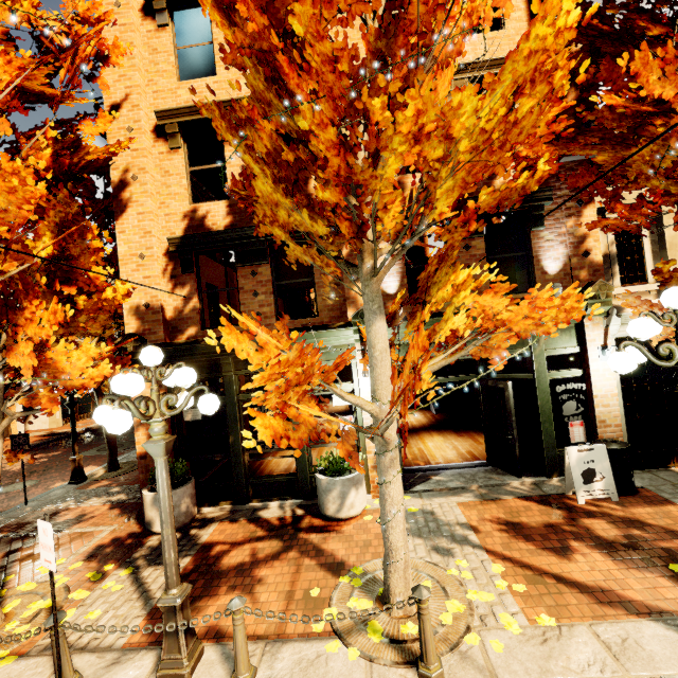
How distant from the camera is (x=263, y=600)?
4.85 metres

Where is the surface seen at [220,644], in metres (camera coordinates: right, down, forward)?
(-1.44, 3.74, 4.14)

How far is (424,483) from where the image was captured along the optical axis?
792 cm

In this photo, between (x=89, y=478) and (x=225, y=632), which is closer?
(x=225, y=632)

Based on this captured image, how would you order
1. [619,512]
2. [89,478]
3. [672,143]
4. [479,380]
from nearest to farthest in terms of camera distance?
1. [672,143]
2. [619,512]
3. [479,380]
4. [89,478]

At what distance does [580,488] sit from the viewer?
6.47m

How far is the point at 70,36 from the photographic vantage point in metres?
6.88

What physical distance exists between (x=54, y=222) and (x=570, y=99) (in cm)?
1023

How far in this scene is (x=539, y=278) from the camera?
24.8ft

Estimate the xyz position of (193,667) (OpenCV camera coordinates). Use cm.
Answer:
(-163, 369, 380)

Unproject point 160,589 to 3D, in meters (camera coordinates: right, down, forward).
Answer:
(-2.78, 3.91, 5.29)

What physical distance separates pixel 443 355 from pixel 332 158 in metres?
2.74

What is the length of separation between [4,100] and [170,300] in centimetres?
435

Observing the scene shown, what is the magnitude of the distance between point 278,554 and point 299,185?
5897 millimetres

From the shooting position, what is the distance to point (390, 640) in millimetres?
3936

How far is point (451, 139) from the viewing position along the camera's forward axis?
10.1 ft

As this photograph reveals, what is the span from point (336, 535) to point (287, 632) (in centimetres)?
215

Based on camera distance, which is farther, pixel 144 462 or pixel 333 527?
pixel 144 462

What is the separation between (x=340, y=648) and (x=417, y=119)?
18.2 ft

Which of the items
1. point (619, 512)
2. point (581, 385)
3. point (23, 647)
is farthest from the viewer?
point (581, 385)

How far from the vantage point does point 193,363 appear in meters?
7.97

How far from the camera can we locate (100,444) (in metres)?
17.1

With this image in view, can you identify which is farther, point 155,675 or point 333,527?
point 333,527
